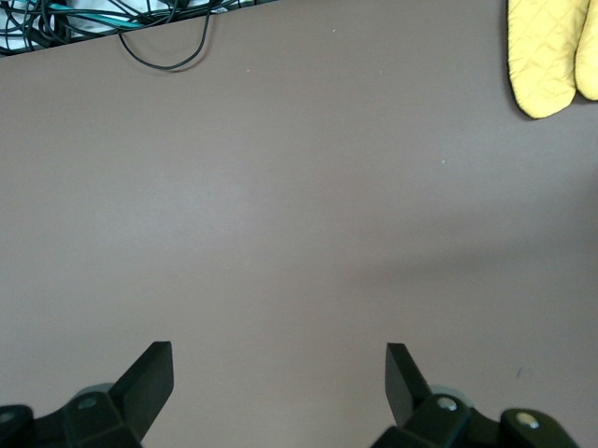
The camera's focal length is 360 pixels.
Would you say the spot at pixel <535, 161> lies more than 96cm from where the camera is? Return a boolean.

False

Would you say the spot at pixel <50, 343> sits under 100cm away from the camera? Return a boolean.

True

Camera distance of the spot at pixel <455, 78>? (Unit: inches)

About 23.2in.

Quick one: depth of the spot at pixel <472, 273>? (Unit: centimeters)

About 60.1cm.

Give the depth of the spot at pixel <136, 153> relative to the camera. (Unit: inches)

About 24.2in.

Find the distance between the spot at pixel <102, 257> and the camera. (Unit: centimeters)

About 62.5cm.

